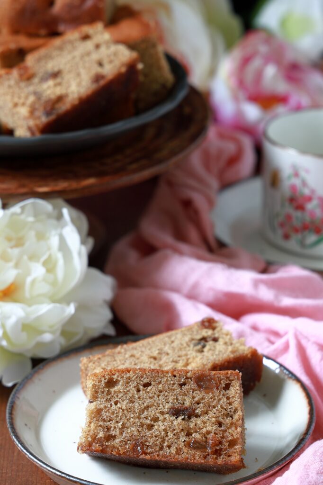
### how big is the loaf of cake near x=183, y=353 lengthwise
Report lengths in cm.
Roughly 9.0cm.

